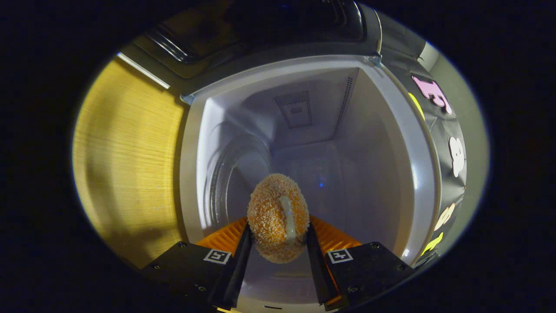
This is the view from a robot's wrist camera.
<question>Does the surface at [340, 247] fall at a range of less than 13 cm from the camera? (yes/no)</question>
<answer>Yes.</answer>
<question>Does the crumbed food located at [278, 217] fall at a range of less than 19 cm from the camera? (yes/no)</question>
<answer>Yes.</answer>
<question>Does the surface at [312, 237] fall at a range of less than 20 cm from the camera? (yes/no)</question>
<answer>Yes.</answer>
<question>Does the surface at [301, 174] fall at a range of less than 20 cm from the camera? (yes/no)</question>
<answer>No.</answer>
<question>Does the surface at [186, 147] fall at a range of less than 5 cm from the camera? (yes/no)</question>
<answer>No.</answer>
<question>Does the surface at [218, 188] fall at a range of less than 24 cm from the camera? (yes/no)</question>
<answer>Yes.</answer>
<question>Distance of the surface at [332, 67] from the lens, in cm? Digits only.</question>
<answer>9.7</answer>
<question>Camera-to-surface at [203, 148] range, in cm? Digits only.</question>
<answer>11.3</answer>
